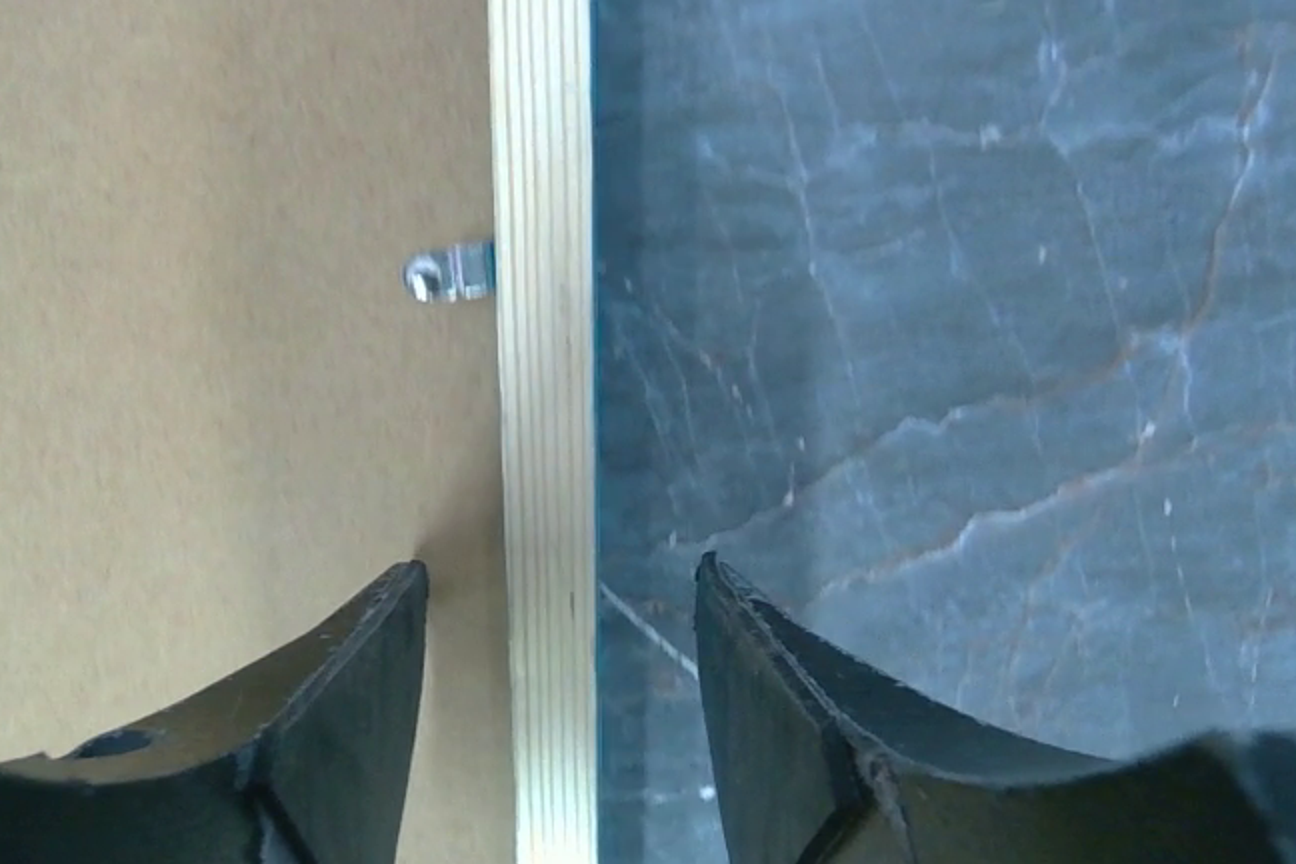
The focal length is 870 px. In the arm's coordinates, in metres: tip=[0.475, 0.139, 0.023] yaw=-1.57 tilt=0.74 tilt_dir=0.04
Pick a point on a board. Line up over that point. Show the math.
Board: at (89, 301)
Where the gripper would land: (561, 572)
Gap right in the image ≈ -0.083 m
Gap up in the image ≈ 0.048 m
Image right, in the arm's axes = (cos(yaw), sin(yaw)) = (cos(-1.57), sin(-1.57)) = (0.001, -1.000)
Image up, in the arm's axes = (-sin(yaw), cos(yaw)) = (1.000, 0.001)
Move = gap right × image right + gap up × image up = -0.083 × (0.001, -1.000) + 0.048 × (1.000, 0.001) = (0.048, 0.083) m
Target = tip + move = (0.475, 0.139) + (0.048, 0.083) = (0.523, 0.222) m
Length of the move = √(0.048² + 0.083²) = 0.096 m
Lined up before moving (within 0.02 m)? 0.096 ≥ 0.02, so no
